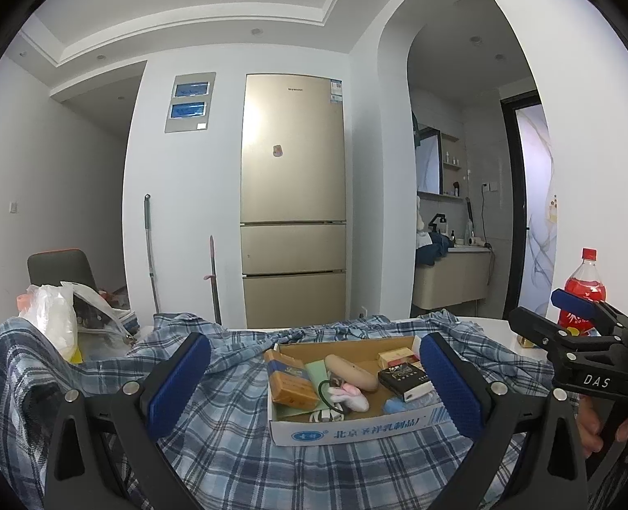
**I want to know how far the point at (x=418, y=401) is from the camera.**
about 0.8 feet

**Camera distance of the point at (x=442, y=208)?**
about 6.5 feet

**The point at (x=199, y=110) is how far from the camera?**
about 4.8 feet

